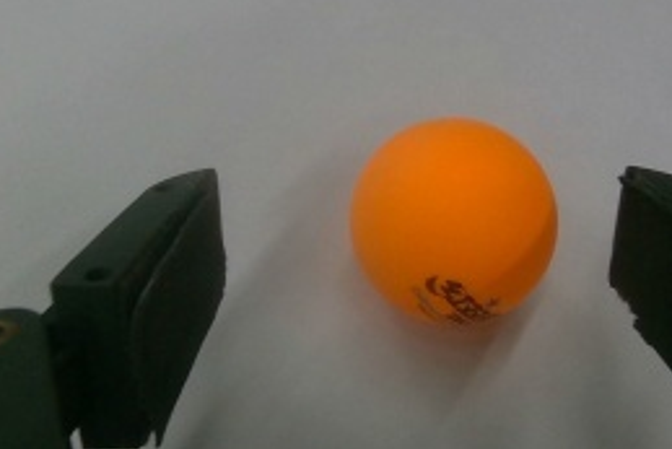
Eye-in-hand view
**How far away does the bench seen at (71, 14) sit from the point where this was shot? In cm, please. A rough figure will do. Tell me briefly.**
The depth of the bench seen at (71, 14) is 16 cm.

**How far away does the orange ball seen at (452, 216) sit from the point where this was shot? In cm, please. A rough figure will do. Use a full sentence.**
The depth of the orange ball seen at (452, 216) is 9 cm.

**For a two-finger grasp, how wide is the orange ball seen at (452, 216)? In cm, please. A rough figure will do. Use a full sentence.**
The width of the orange ball seen at (452, 216) is 4 cm.

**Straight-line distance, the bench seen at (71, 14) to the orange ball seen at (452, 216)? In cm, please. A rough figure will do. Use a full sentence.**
The distance of the bench seen at (71, 14) from the orange ball seen at (452, 216) is about 13 cm.

